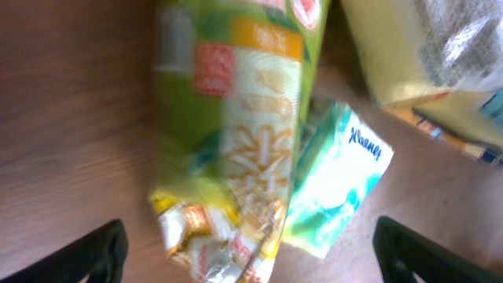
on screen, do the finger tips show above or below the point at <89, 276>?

In the shot, the finger tips are above the point at <89, 276>.

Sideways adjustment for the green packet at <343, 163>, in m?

Roughly 0.045 meters to the right for the green packet at <343, 163>.

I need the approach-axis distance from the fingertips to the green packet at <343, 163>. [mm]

Roughly 36 millimeters.

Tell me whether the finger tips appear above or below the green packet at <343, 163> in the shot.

In the shot, the finger tips are below the green packet at <343, 163>.

